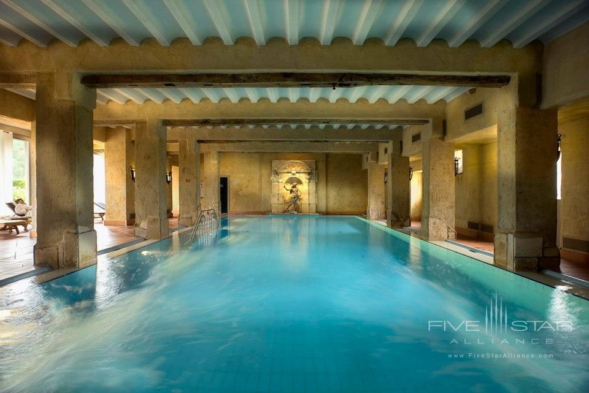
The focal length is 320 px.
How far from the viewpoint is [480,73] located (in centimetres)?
556

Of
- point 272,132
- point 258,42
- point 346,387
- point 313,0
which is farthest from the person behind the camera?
point 272,132

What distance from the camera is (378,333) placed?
343cm

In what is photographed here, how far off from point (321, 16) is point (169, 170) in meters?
16.1

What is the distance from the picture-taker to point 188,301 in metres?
4.36

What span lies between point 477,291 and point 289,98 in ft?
20.3

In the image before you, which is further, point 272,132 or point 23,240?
point 272,132

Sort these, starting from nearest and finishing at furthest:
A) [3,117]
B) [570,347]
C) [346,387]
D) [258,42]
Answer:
[346,387] < [570,347] < [258,42] < [3,117]

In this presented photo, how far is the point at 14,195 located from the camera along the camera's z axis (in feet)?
71.1

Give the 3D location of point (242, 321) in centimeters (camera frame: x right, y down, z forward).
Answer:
(-60, 145, 371)

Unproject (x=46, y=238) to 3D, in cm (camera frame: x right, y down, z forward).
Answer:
(-446, 75, 578)

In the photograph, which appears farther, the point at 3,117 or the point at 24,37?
the point at 3,117

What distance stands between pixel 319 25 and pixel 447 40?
7.38 feet

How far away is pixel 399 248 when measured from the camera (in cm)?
835

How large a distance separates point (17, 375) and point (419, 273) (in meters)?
5.60

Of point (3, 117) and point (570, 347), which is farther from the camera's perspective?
point (3, 117)

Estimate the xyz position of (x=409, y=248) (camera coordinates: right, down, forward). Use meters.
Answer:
(3.02, 1.35, 8.40)

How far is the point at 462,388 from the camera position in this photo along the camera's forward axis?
8.09ft

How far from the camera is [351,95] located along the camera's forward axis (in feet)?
26.8

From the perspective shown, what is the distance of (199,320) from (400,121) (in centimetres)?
748

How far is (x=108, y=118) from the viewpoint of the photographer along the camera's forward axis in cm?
903

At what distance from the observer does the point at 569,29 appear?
492cm

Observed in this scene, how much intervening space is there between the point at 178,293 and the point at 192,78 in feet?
12.4
